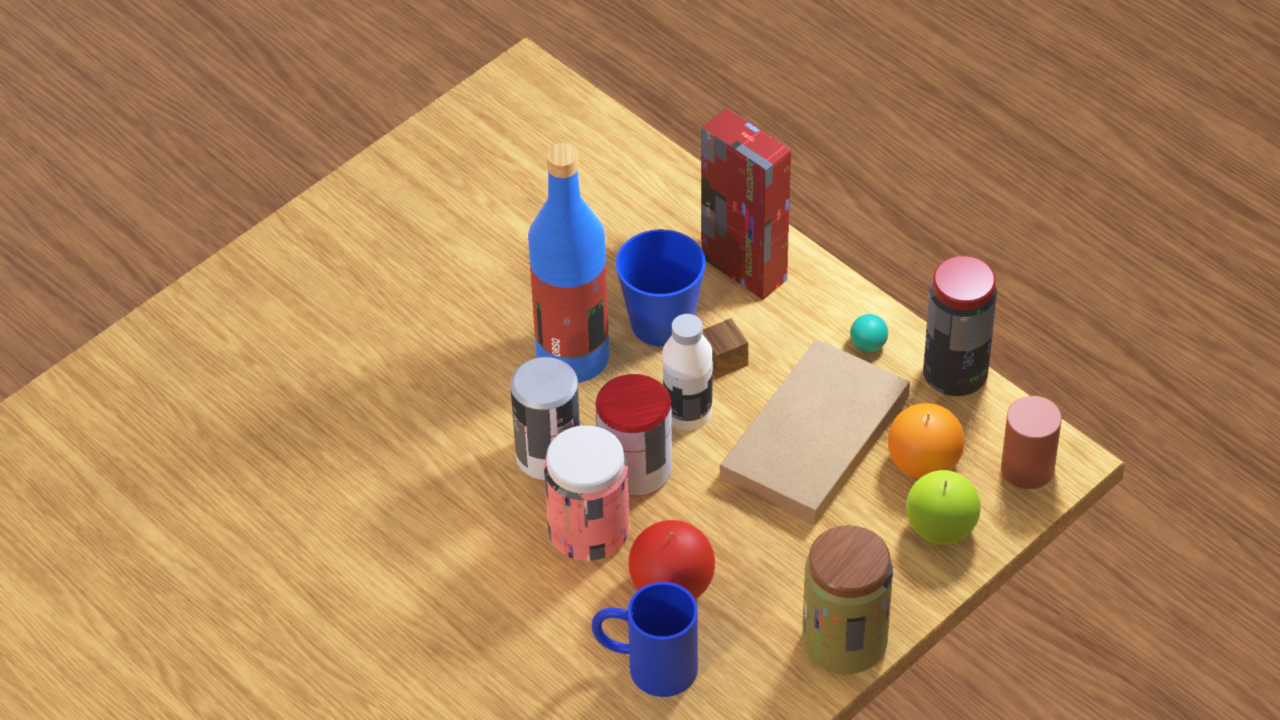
Looking at this photo, what's the depth of the spot at (779, 252)?
Options: 1.47 metres | 15.51 metres | 7.07 metres | 3.23 metres
3.23 metres
How far are the bottle at (688, 373) and the spot at (581, 555) from each other?
Options: 0.30 metres | 0.21 metres | 0.43 metres | 0.15 metres
0.21 metres
How far from the camera would you say the can at (541, 409) is?
Options: 3.02 metres | 15.72 metres | 9.07 metres | 5.23 metres
3.02 metres
What's the distance from my viewpoint to the mug at (657, 638)?
Options: 4.39 metres | 2.87 metres
2.87 metres
Can you estimate how far the mug at (657, 638) is from the box at (814, 431)?
Options: 0.72 metres | 0.34 metres
0.34 metres
